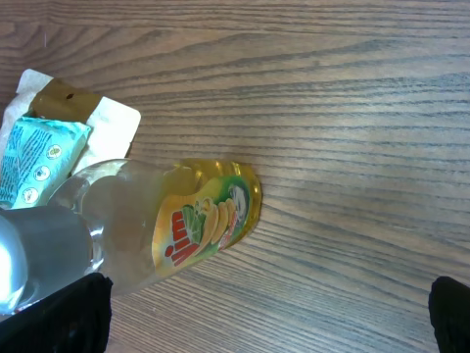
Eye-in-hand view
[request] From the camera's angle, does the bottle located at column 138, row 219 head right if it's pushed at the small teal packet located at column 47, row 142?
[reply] No
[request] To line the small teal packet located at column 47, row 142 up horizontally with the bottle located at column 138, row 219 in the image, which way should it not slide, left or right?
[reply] Left
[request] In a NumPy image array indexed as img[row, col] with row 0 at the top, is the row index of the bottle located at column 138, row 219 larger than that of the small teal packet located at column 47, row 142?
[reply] Yes
